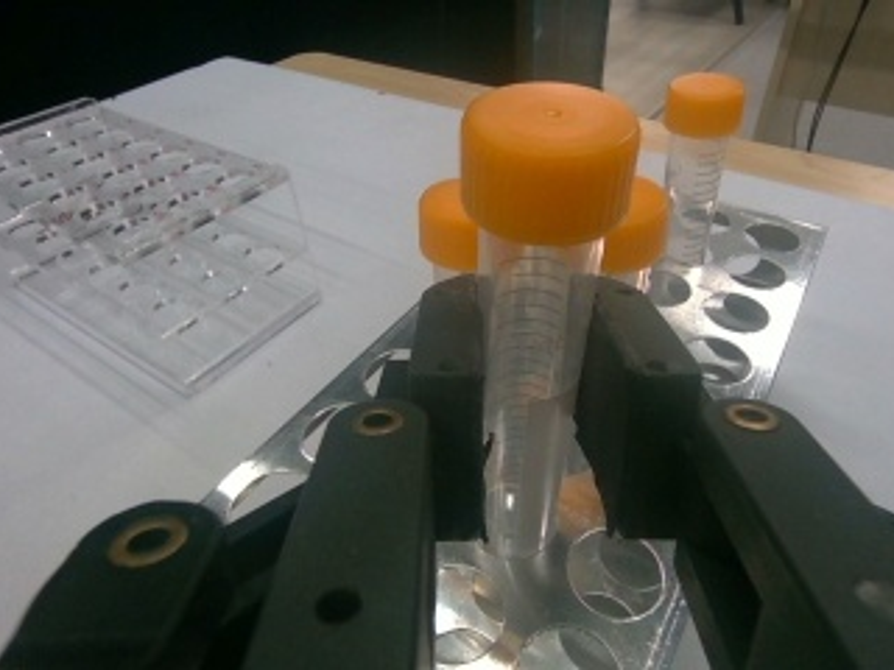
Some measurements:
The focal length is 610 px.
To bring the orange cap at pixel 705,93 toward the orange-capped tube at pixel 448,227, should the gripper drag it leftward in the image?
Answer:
yes
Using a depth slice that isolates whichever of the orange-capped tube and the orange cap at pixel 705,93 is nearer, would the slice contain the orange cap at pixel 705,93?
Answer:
no
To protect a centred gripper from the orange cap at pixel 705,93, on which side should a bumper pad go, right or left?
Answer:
right
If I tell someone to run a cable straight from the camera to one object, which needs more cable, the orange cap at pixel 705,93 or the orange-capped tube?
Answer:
the orange cap
